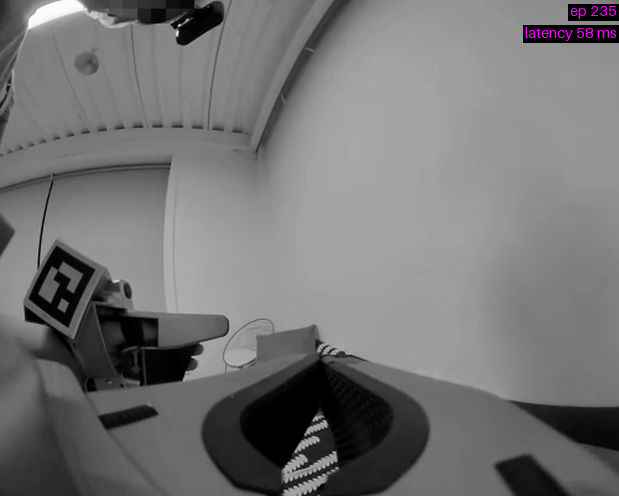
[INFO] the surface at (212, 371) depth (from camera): 1.45 metres.
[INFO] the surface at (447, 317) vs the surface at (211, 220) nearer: The surface at (447, 317).
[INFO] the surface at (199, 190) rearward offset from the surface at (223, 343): 0.26 metres.
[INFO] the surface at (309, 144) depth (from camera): 1.18 metres.
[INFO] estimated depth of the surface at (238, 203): 1.99 metres.
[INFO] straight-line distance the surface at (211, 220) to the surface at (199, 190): 0.37 metres.
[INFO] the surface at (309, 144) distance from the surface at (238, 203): 1.14 metres.
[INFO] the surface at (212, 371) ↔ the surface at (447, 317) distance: 1.93 metres.
